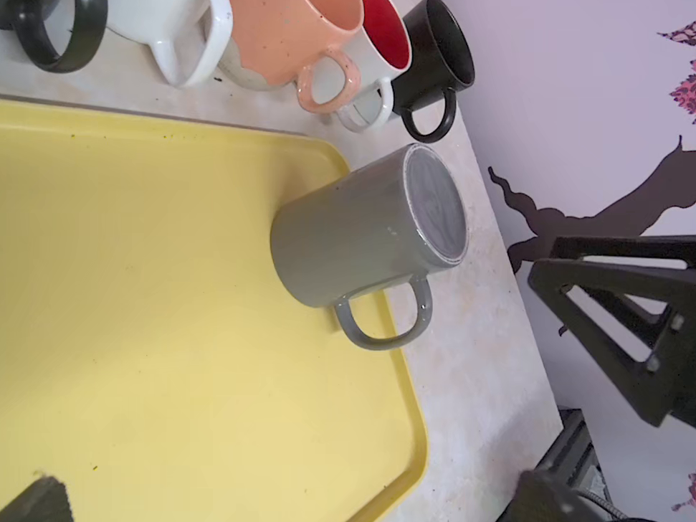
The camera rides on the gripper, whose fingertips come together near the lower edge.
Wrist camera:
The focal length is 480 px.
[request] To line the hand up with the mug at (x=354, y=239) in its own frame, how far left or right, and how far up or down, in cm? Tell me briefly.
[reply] You'd move 4.3 cm right and 4.9 cm down.
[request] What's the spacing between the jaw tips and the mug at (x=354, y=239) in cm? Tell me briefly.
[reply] Approximately 21.3 cm.
